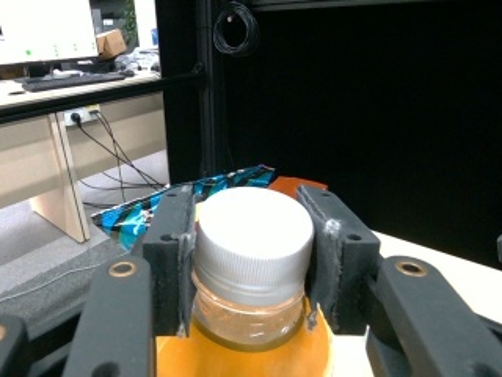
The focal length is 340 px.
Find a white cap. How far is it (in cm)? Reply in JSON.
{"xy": [251, 256], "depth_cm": 7.5}
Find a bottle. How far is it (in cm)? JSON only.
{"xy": [251, 340], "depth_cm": 8.3}
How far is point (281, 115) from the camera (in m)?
1.325
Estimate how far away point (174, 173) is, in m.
1.534
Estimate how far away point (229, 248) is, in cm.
7.6
